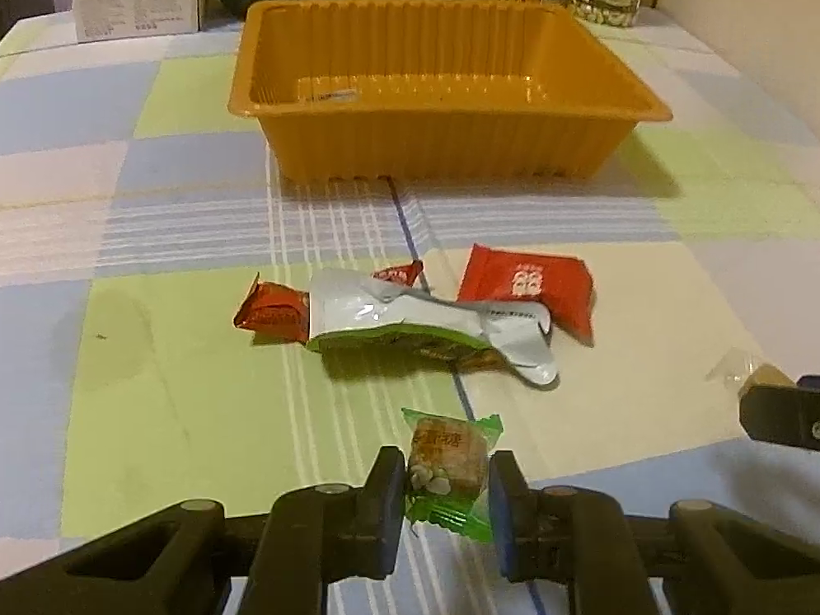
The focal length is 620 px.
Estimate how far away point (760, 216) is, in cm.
41.6
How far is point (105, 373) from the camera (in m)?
0.249
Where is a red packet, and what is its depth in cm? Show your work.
Pixel: (526, 287)
Edges: (467, 262), (593, 305)
Span in the image = sqrt((593 - 467)^2 + (305 - 262)^2) = 133 px
Actual span: about 6.9 cm
Depth = focal length * actual span / span in the image = 620 * 6.9 / 133 = 32.2 cm
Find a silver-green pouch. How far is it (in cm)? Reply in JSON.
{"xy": [421, 328], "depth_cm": 26.2}
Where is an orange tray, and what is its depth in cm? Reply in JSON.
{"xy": [450, 155], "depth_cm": 37.2}
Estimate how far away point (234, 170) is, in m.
0.372
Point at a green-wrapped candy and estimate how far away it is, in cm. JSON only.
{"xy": [450, 462], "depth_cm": 15.5}
